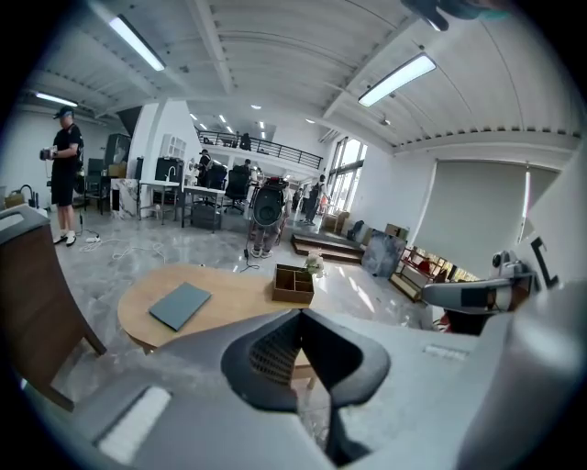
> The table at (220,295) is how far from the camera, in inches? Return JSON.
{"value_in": 21.2}
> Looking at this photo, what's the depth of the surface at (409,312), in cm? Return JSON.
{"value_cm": 136.1}
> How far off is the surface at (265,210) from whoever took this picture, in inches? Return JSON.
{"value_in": 61.1}
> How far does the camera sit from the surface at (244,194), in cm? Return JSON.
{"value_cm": 309.4}
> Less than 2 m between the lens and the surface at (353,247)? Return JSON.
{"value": false}
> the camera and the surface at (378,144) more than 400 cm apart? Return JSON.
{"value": false}
